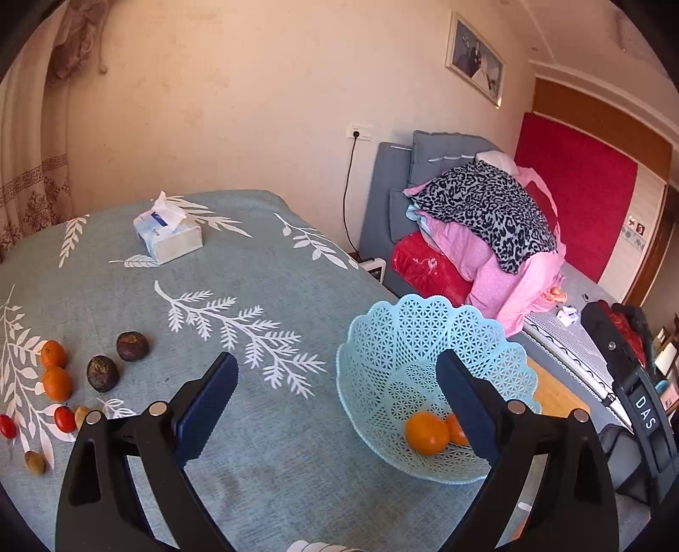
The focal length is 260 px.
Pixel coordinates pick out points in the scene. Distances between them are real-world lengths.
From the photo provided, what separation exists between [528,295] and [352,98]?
4.499 feet

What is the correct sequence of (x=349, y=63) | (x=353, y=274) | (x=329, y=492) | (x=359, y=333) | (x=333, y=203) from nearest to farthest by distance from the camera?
(x=329, y=492)
(x=359, y=333)
(x=353, y=274)
(x=349, y=63)
(x=333, y=203)

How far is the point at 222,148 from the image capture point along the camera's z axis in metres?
1.008

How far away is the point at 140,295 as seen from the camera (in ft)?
0.952

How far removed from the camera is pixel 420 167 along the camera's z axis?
146.3 cm

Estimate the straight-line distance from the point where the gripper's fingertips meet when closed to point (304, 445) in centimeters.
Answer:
13.0

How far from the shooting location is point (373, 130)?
140.1 centimetres

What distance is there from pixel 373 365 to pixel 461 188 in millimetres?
1461

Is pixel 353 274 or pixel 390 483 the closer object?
pixel 390 483

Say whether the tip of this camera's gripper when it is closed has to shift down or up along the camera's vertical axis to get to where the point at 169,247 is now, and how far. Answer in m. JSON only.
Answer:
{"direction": "up", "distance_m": 0.087}

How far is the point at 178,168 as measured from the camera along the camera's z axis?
93.4 cm

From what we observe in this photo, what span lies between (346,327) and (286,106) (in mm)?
1191

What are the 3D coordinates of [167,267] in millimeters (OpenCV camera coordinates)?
(-263, -20, 347)

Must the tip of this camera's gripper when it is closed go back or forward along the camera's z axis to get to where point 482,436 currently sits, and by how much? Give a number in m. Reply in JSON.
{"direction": "back", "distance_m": 0.067}

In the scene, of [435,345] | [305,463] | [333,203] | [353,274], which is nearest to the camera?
[305,463]

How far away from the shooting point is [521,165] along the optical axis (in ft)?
8.626

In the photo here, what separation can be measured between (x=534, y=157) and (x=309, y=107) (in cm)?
314.8

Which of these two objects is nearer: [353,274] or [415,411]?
[415,411]

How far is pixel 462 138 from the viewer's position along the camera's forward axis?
61.49 inches

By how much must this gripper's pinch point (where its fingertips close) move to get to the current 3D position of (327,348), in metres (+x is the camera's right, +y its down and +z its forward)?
(-0.010, 0.044, 0.164)

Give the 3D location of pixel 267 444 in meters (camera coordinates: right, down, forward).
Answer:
(-0.060, 0.142, 0.189)

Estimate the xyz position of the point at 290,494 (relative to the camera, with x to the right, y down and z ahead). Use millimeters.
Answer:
(-36, 169, 153)

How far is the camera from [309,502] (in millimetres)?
149

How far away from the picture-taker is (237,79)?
845 millimetres

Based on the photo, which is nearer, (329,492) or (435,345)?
(329,492)

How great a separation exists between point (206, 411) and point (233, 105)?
125.5 centimetres

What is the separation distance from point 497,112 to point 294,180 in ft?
7.950
